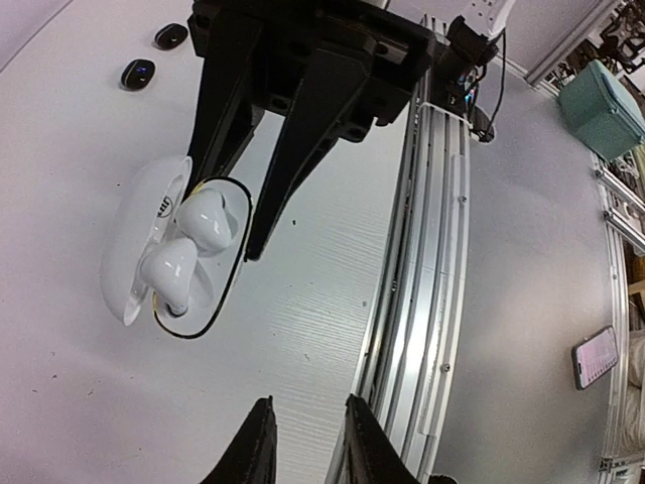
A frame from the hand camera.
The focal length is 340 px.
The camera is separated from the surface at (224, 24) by 10 cm.
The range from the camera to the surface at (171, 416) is 30 cm.
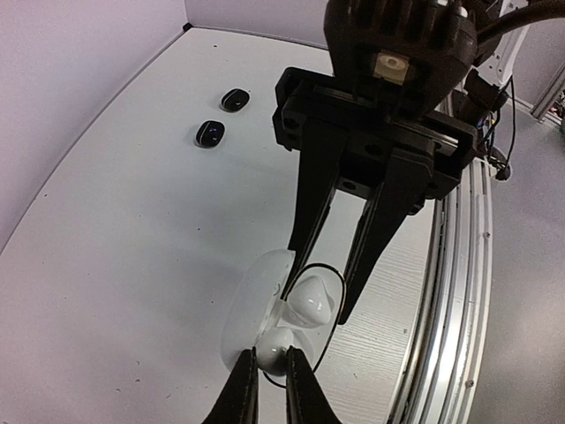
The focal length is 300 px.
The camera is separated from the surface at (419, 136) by 12 cm.
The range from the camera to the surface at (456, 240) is 43 cm.
